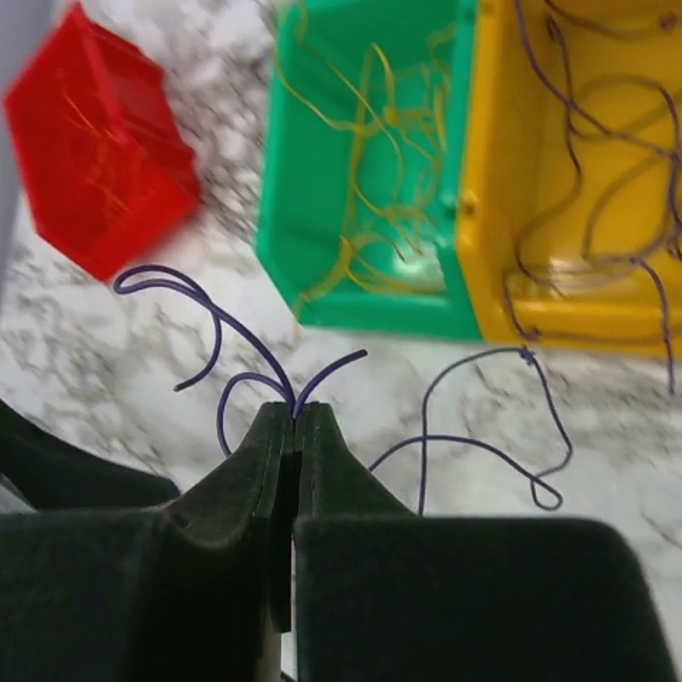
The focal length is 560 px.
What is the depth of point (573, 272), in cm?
27.4
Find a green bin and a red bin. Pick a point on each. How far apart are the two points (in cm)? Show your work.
Green bin: at (279, 186), depth ≈ 31.2 cm
Red bin: at (93, 142), depth ≈ 49.7 cm
Gap in the image plane ≈ 20.4 cm
Depth gap = 49.7 - 31.2 = 18.5 cm
Straight-line distance = √(gap in the image plane² + depth gap²) = √(20.4² + 18.5²) = 27.5 cm
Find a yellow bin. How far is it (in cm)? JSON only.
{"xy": [490, 256], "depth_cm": 25.2}
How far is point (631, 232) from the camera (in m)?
0.267
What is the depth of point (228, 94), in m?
0.438
